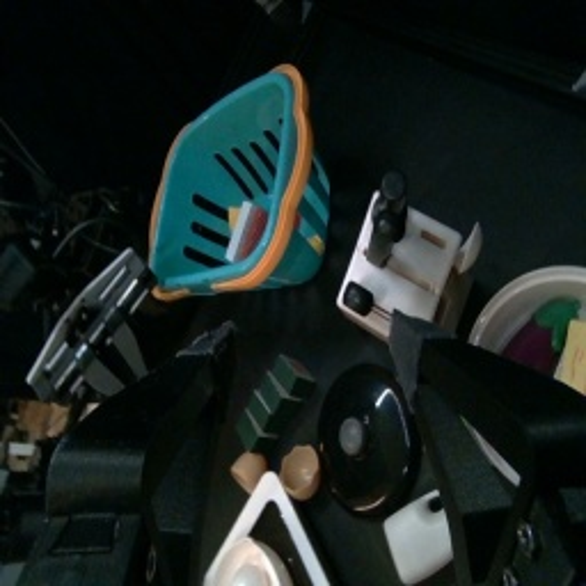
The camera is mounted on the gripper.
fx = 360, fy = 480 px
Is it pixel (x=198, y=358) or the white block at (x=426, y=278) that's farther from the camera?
The white block at (x=426, y=278).
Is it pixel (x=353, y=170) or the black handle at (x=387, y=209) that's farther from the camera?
Pixel (x=353, y=170).
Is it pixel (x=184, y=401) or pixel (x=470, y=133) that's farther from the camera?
Pixel (x=470, y=133).
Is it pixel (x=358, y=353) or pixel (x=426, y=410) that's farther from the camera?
Pixel (x=358, y=353).
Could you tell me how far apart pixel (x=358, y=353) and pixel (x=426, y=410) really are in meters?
0.276 metres.
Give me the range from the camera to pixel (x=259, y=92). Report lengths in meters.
0.416 metres.
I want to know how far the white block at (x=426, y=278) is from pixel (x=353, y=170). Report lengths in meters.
0.239 metres.
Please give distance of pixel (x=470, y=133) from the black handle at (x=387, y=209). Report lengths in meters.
0.222 metres.
